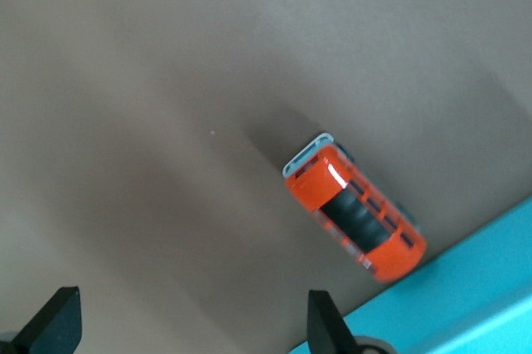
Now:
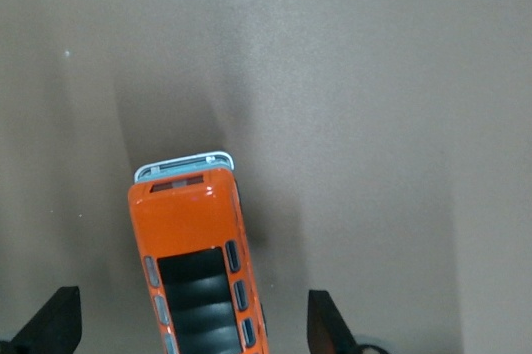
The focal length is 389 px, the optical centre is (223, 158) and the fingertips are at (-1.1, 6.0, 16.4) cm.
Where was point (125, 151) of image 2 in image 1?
[270, 163]
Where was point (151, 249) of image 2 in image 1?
[312, 206]
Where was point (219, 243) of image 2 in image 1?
[345, 184]
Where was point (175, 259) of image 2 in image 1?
[327, 204]
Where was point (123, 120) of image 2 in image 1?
[259, 147]
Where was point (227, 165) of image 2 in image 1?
[328, 141]
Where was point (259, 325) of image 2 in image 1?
[397, 215]
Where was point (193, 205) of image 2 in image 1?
[322, 172]
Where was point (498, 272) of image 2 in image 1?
out of view
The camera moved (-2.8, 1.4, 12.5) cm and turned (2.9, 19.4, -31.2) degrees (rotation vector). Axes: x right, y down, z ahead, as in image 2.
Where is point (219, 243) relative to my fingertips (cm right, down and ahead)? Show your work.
Match in image 1: (345, 184)
Lens distortion: small
Without the rotation = (345, 184) rotated by (-2.9, -19.4, 31.2) degrees = (181, 225)
Disparity in x = 181 - 219 = -38 px
Pixels from centre = 181 - 223 = -42 px
Depth = (focal length * move right - pixels from centre * move ahead) / disparity = (389 * (-2.8) - (-42) * 12.5) / (-38) = (-1089.2 - (-525)) / (-38) = -564.2 / (-38) = 14.8 cm
Right of the camera = (x - centre x) * depth / focal length = (219 - 223) * 14.8 / 389 = -0.2 cm
Down from the camera = (y - centre y) * depth / focal length = (243 - 158) * 14.8 / 389 = 3.2 cm
From the fingertips = (right, down, depth) - fingertips = (-0.2, 3.2, 14.8) - (-1.1, 6.0, 16.4) = (0.9, -2.8, -1.6) cm
Would the fingertips close on that exact spot? no
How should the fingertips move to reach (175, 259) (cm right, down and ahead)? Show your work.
Match in image 1: (327, 204)
Lens distortion: small
Without the rotation = (327, 204) rotated by (-2.9, -19.4, 31.2) degrees = (156, 234)
Disparity in y = 234 - 259 = -25 px
Pixels from centre = 234 - 158 = 76 px
Depth = (focal length * move down - pixels from centre * move ahead) / disparity = (389 * 1.4 - 76 * 12.5) / (-25) = (544.6 - 950) / (-25) = -405.4 / (-25) = 16.2 cm
Right of the camera = (x - centre x) * depth / focal length = (175 - 223) * 16.2 / 389 = -2.0 cm
Down from the camera = (y - centre y) * depth / focal length = (259 - 158) * 16.2 / 389 = 4.2 cm
From the fingertips = (right, down, depth) - fingertips = (-2.0, 4.2, 16.2) - (-1.1, 6.0, 16.4) = (-0.9, -1.8, -0.2) cm
Would the fingertips close on that exact spot? maybe
